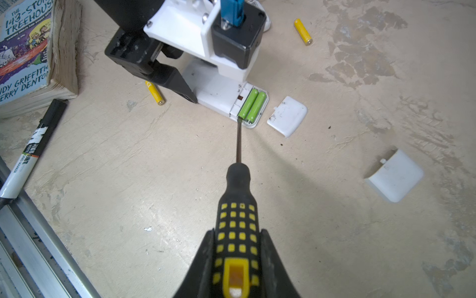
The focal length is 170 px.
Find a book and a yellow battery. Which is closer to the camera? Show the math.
Book: at (40, 24), depth ≈ 27.6 cm
Yellow battery: at (303, 32), depth ≈ 25.1 cm
Comparison: 25.1 < 27.6
Closer to the camera: yellow battery
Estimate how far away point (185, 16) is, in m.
0.13
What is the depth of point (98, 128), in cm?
24.8
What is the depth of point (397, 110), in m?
0.22
